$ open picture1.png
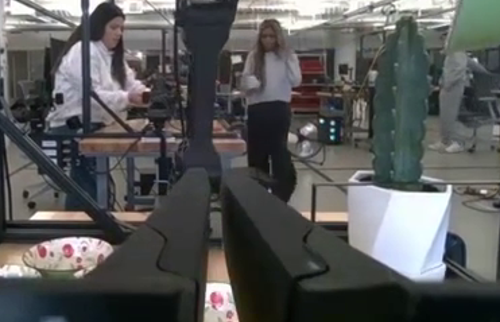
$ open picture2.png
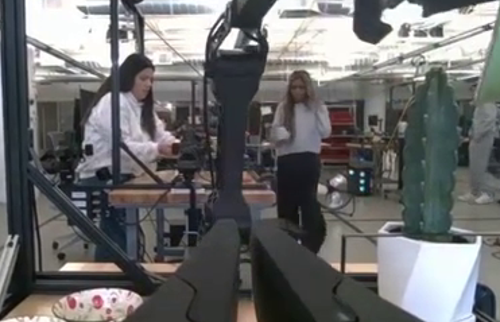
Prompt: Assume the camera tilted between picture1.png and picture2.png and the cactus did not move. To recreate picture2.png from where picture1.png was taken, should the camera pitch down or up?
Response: up

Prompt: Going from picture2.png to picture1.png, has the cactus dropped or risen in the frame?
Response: risen

